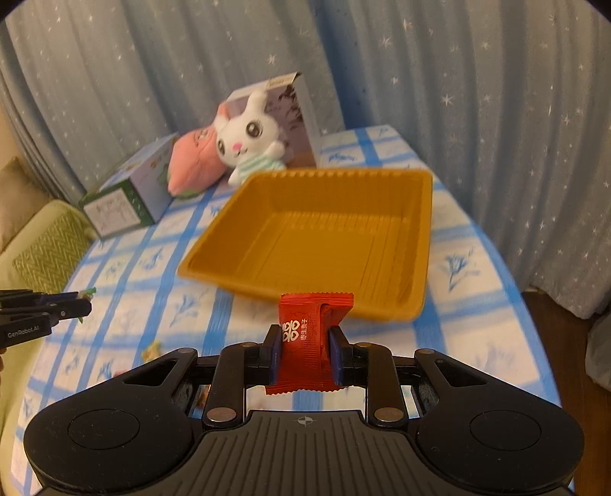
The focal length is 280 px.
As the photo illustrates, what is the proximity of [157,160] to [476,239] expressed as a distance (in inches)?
25.83

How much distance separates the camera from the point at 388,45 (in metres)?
0.492

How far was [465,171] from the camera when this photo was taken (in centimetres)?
64.3

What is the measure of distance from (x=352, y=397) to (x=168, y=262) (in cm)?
37.0

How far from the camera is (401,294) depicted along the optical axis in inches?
10.89

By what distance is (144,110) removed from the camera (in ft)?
2.337

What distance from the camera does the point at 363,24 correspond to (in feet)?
1.543

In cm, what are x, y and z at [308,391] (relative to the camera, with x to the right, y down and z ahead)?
(0.4, 12.1, 25.3)

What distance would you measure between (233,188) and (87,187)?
1.088m

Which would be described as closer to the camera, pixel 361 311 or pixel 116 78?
pixel 361 311

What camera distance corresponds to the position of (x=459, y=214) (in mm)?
354

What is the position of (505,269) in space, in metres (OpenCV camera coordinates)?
(0.235, 0.007, 0.277)

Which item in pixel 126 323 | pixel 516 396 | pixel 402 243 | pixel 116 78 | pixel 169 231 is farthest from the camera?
pixel 116 78

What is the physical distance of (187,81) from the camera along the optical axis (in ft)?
2.083

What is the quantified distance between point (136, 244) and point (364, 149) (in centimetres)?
52.2

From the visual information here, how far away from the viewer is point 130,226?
1.856 ft

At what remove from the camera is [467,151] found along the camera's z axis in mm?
598

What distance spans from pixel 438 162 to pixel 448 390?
737 millimetres

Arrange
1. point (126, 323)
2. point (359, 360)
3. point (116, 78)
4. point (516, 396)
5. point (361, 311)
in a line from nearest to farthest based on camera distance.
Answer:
point (516, 396) < point (359, 360) < point (361, 311) < point (126, 323) < point (116, 78)

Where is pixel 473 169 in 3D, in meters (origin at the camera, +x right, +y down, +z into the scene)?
(0.438, -0.247, 0.621)

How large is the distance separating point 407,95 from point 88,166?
1337 mm

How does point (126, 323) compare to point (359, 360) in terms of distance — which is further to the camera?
point (126, 323)

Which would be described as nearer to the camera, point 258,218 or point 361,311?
point 361,311
